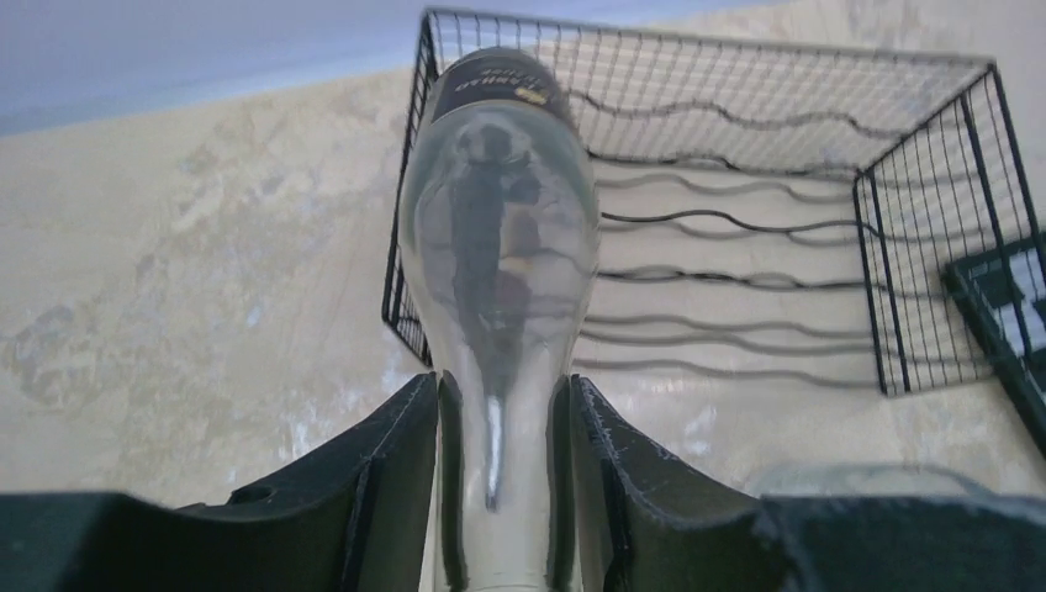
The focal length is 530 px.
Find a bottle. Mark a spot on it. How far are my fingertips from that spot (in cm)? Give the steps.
Where the fingertips would meet: at (502, 387), depth ≈ 14.8 cm
Bottle: at (498, 209), depth ≈ 13.9 cm
Ahead = object depth - fingertip depth = 13.9 - 14.8 = -0.9 cm
Right of the fingertips ≈ -0.1 cm
Down from the fingertips ≈ -4.8 cm
Total distance = √(ahead² + right² + down²) = √((-0.9)² + (-0.1)² + (-4.8)²) = 4.9 cm
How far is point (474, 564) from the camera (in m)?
0.131
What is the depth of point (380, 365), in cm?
40.6
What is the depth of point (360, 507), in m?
0.072
